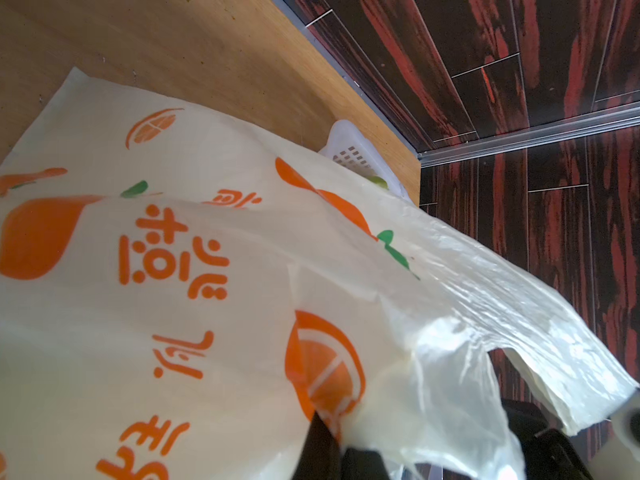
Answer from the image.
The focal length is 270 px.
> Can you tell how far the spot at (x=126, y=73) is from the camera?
Approx. 258 mm
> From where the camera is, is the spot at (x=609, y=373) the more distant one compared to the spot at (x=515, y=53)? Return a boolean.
False
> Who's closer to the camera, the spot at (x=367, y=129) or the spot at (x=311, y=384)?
The spot at (x=311, y=384)
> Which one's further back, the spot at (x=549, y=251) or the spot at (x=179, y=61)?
The spot at (x=549, y=251)
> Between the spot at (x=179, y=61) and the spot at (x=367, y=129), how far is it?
Approx. 371 mm
